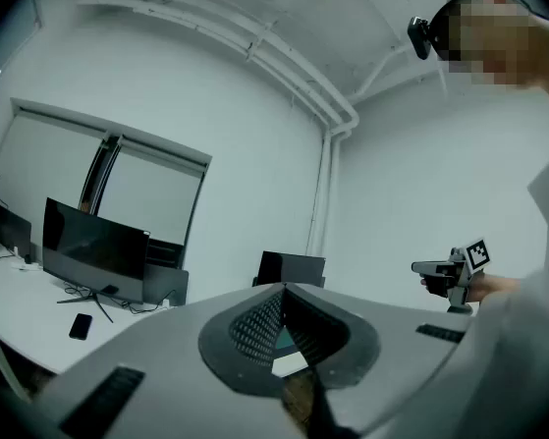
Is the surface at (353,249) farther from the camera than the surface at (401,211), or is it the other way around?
The surface at (353,249).
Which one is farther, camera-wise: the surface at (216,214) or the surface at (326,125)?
The surface at (326,125).
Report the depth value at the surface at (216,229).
100.7 centimeters.
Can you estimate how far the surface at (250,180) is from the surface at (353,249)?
122.9 centimeters.
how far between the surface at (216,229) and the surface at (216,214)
10.3 centimeters.
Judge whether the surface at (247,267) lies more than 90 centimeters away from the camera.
Yes.
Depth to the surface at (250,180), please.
115.8 centimeters.
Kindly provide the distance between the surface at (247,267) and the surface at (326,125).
182.1 centimeters.
